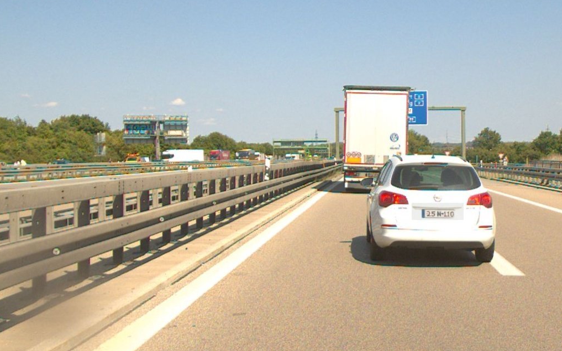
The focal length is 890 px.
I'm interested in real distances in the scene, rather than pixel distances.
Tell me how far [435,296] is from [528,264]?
3287 mm

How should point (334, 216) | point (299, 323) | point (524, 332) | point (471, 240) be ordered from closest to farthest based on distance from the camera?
1. point (524, 332)
2. point (299, 323)
3. point (471, 240)
4. point (334, 216)

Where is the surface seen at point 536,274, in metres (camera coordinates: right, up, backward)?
(3.28, -1.22, -11.25)

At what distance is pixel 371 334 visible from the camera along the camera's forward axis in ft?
24.8

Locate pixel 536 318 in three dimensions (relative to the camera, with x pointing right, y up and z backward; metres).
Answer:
(2.40, -1.28, -8.24)

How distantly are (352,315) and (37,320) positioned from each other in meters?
2.82

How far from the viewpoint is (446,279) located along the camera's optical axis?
10868 millimetres

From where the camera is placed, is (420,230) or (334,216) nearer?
(420,230)

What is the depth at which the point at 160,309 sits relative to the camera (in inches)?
347

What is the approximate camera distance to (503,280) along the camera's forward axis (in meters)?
11.0

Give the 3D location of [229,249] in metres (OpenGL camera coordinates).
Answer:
(-0.80, -1.09, -14.13)

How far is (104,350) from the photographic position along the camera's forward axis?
23.0 feet

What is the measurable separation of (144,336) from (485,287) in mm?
4392

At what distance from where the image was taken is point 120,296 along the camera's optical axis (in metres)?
9.11

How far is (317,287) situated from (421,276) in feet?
5.15

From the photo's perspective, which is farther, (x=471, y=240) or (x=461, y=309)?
(x=471, y=240)

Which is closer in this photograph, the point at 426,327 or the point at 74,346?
the point at 74,346

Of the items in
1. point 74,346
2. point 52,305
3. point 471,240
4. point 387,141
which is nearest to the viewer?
point 74,346

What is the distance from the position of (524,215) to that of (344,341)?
16.0 m

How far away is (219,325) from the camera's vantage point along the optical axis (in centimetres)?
801

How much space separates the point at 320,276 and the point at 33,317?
399cm

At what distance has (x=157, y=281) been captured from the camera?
10.2 metres

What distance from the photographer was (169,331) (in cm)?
782
